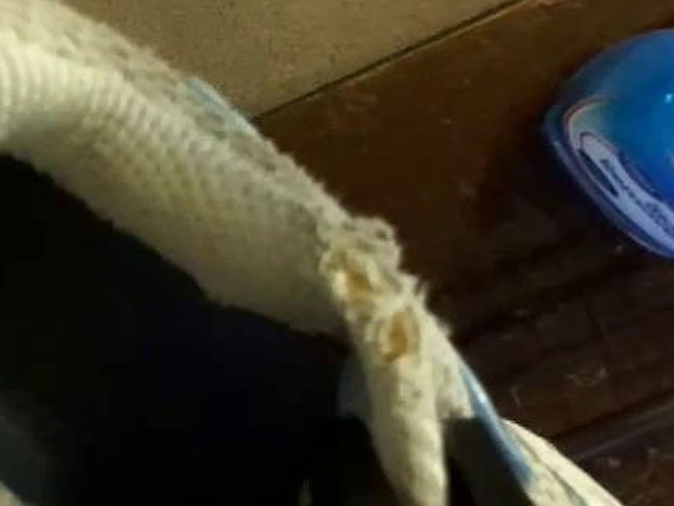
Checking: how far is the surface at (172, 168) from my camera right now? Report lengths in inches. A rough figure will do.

6 inches.

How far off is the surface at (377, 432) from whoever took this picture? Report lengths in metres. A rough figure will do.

0.15 metres.

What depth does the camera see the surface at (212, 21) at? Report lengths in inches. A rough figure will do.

56 inches.

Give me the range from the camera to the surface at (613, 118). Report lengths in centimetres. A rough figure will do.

57 centimetres.

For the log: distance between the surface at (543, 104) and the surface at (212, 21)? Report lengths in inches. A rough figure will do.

32 inches.

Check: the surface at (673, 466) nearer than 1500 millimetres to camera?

Yes.

